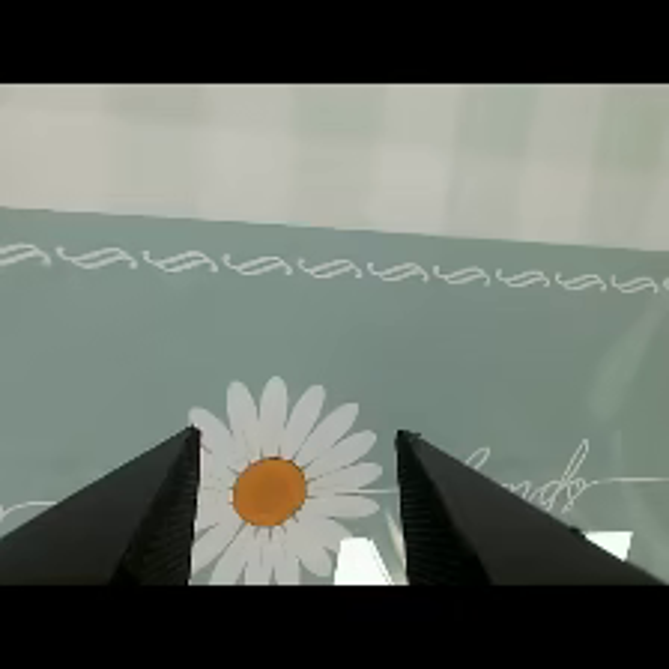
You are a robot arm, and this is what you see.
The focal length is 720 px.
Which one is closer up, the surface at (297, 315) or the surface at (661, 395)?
The surface at (297, 315).
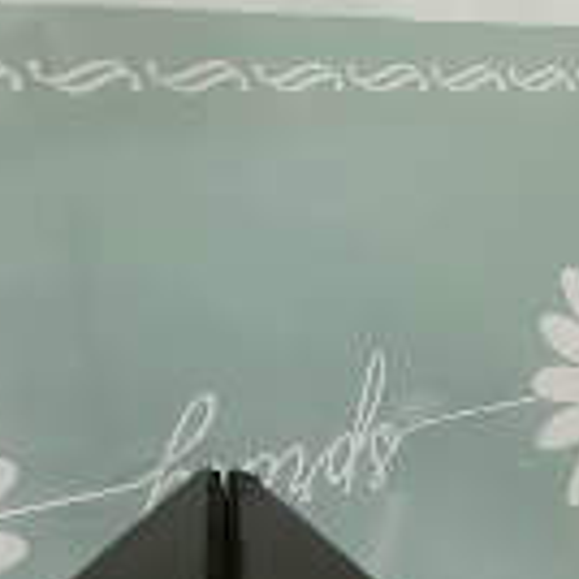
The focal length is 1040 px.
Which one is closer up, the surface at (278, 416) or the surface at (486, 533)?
The surface at (278, 416).
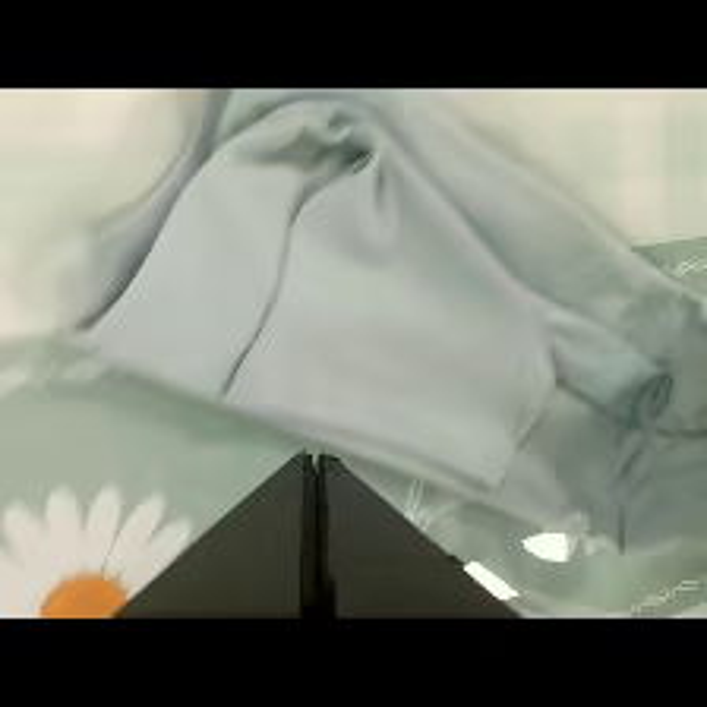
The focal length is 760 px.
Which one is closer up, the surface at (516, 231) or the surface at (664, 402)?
The surface at (516, 231).
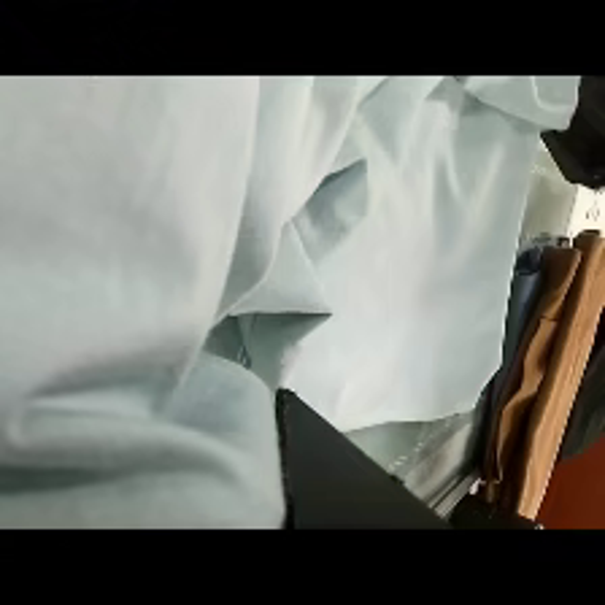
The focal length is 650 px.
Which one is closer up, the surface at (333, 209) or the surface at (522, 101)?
The surface at (333, 209).
